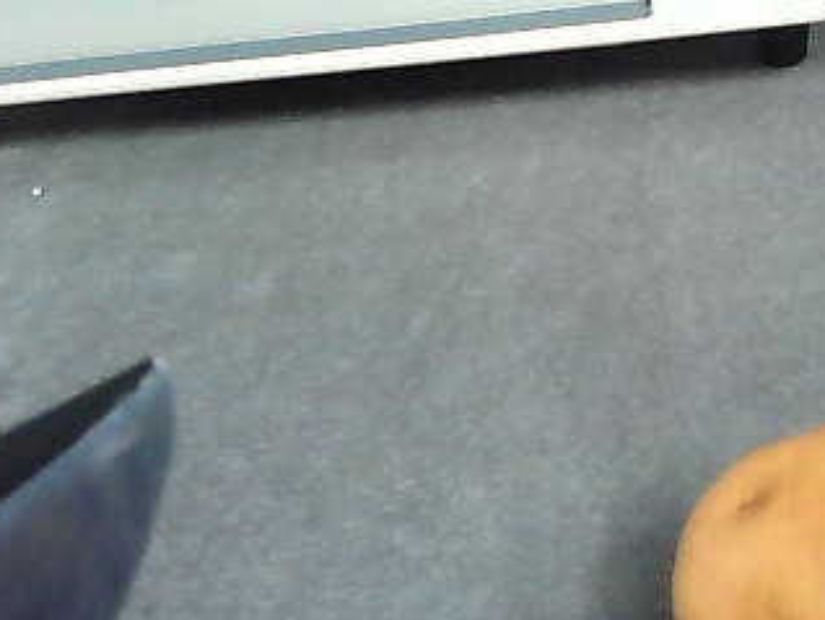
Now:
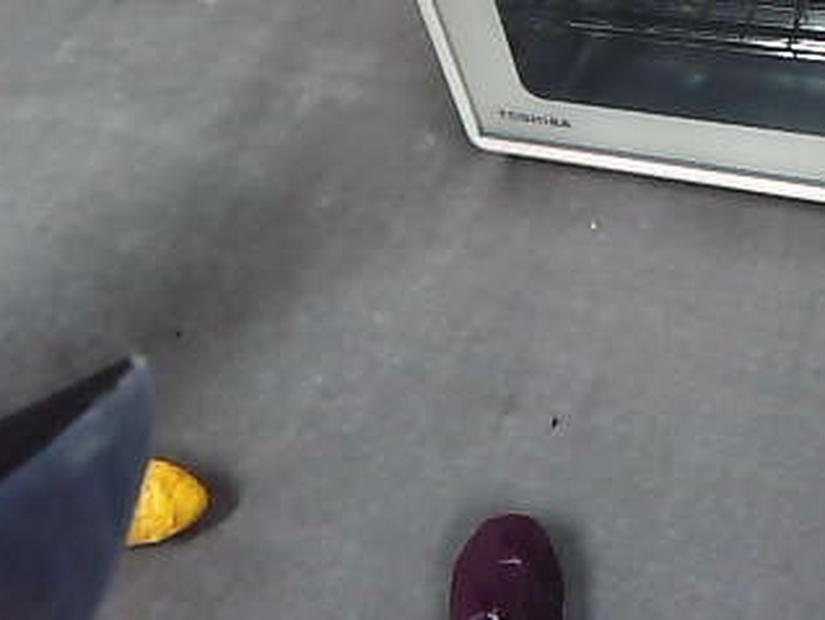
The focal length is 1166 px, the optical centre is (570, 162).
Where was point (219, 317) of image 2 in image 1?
out of view
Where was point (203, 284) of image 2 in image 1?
out of view
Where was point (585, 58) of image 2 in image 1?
out of view
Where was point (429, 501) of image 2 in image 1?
out of view
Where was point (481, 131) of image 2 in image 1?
out of view
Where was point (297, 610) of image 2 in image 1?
out of view
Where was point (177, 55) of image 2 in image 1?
out of view
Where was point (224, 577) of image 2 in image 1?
out of view
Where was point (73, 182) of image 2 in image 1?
out of view
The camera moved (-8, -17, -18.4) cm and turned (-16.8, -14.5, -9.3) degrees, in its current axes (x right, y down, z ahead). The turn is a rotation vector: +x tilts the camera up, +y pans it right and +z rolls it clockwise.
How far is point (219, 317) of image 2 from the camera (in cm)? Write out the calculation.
Match in image 1: out of view, so can't triangulate
Estimated depth ≈ 61.6 cm
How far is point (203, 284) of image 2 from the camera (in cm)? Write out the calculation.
Match in image 1: out of view, so can't triangulate
Estimated depth ≈ 63.4 cm
